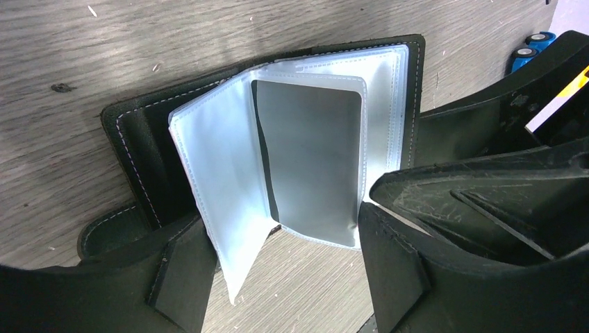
Compute the depth of the point at (11,125) in camera coordinates. No need to be exact. 9 centimetres
Camera-to-point at (85,183) range? No need to be exact. 11 centimetres
Where along the depth axis is the point at (501,290), counting from the camera? No need to be exact. 5 centimetres
Where along the depth axis is the point at (296,66), counting from the camera? No need to be exact. 13 centimetres
Along the viewing direction, how far away is the point at (211,67)? No need to be exact. 13 centimetres
In this picture, how far from the camera is the point at (203,185)? No need to be exact. 11 centimetres
Where along the depth axis is the point at (174,191), counting from the camera? No need to be exact. 13 centimetres
